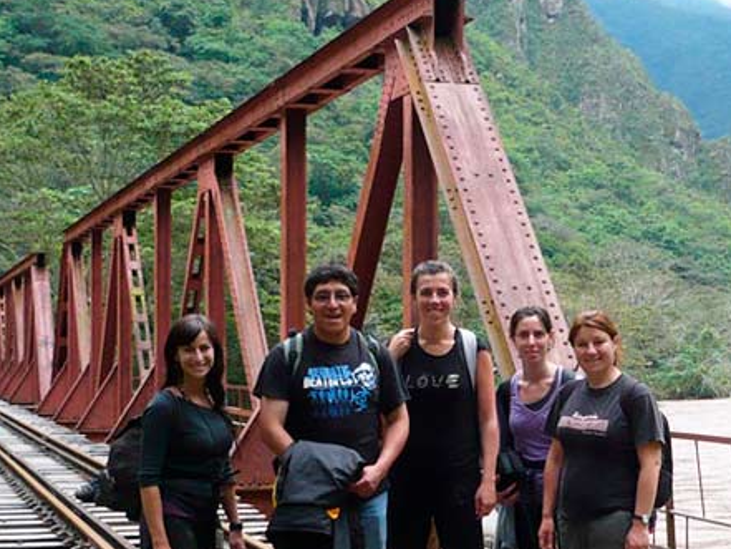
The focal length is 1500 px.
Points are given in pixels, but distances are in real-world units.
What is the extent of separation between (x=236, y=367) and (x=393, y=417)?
23429 mm

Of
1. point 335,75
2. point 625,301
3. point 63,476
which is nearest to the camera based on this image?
point 335,75

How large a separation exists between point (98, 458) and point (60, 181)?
30838mm

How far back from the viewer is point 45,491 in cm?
1223

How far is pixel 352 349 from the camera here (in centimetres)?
482

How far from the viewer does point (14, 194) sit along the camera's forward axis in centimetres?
4499

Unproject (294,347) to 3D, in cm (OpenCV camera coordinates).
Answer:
(-22, 23, 481)

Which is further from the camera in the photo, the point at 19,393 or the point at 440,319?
the point at 19,393

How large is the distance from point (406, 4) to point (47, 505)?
5.86m

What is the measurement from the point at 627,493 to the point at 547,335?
62 centimetres

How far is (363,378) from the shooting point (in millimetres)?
4808

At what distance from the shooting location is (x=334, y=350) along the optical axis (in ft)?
15.8

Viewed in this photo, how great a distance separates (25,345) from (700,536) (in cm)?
1471

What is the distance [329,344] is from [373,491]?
0.49m

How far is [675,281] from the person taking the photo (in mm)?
66190

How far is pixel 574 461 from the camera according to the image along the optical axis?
15.8 ft

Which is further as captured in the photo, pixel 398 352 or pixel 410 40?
pixel 410 40

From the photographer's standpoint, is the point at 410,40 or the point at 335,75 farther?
the point at 335,75

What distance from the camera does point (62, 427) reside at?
71.1 feet

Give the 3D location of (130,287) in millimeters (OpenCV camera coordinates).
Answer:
(-2375, 136, 15746)

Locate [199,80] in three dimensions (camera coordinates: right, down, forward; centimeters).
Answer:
(-768, -909, 7206)

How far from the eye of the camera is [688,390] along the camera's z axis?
5390 centimetres

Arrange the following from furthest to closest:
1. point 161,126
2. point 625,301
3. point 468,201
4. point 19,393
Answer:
point 625,301 > point 161,126 > point 19,393 > point 468,201
